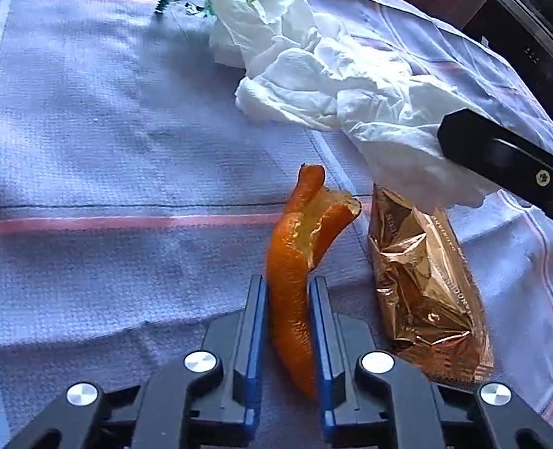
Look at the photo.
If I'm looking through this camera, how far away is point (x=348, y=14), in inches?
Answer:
Around 11.9 in
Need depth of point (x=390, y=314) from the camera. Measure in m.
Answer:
Around 0.151 m
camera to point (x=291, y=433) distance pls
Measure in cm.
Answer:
Around 11.6 cm
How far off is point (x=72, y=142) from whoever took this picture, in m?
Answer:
Around 0.132 m
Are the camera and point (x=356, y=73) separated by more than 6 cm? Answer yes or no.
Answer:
Yes
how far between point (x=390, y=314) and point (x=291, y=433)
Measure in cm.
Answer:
Around 6.3 cm
